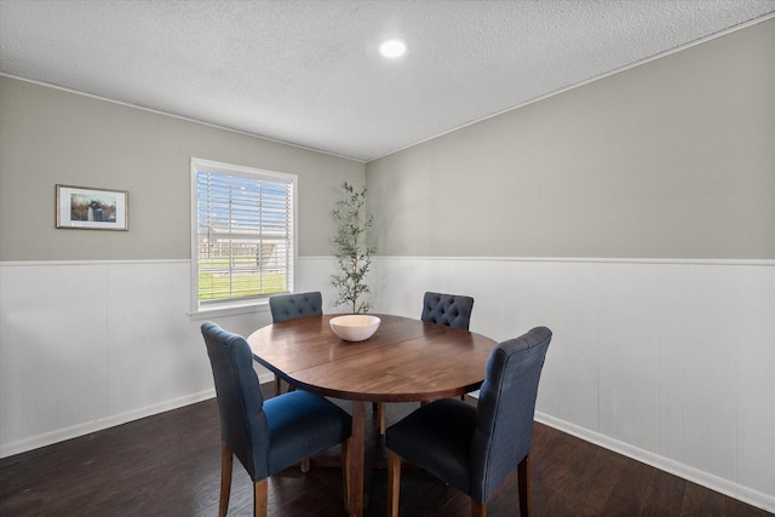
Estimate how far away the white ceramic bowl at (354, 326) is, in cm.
205.5
